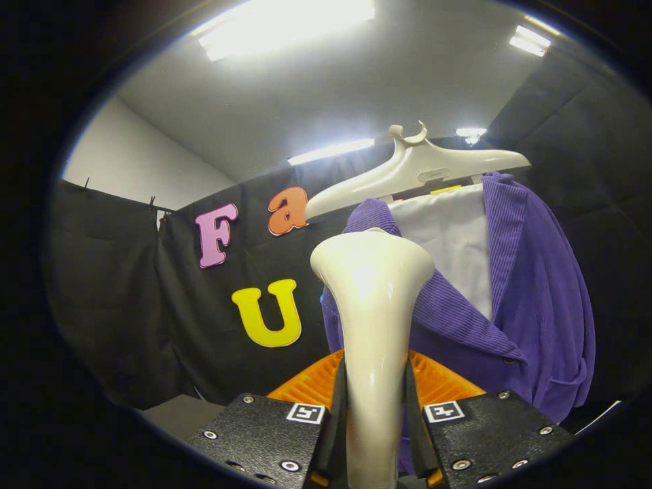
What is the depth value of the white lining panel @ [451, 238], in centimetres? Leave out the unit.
24.0

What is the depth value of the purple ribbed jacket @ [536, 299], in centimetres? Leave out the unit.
16.9

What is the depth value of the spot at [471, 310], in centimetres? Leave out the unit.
18.9

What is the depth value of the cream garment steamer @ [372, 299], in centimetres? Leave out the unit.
12.1

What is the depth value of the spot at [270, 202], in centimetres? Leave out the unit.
102.4

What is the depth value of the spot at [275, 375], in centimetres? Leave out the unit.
77.6

